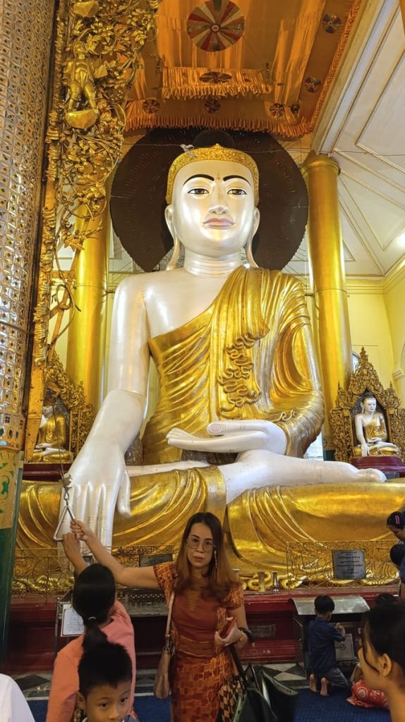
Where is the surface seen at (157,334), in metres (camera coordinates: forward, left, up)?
(4.41, 0.34, 0.20)

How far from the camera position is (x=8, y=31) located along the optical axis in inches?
87.4

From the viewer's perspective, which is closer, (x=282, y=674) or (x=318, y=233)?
(x=282, y=674)

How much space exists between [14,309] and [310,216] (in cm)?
492

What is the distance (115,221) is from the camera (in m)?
5.32

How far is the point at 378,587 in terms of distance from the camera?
8.50ft

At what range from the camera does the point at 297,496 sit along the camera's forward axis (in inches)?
116

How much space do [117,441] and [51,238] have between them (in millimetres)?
1431

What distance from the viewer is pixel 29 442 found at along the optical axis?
2074 millimetres

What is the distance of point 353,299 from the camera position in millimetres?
8906

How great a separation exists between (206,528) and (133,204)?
442 cm

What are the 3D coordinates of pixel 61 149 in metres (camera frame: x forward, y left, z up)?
(2.43, 0.60, 0.89)

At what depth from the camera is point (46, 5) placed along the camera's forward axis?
2537mm

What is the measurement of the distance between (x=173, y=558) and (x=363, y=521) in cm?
100

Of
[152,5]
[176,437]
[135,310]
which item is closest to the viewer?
[152,5]

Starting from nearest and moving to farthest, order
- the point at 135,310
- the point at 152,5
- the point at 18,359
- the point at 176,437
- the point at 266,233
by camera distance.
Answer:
the point at 18,359, the point at 152,5, the point at 176,437, the point at 135,310, the point at 266,233

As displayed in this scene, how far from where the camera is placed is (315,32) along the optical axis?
5699mm

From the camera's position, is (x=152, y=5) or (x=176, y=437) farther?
(x=176, y=437)

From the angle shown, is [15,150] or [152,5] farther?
[152,5]

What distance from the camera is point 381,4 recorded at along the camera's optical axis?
15.7 feet

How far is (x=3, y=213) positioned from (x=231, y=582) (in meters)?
1.46

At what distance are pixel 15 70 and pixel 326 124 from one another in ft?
15.4

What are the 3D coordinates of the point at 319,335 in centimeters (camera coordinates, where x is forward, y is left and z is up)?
(611, -124, 27)
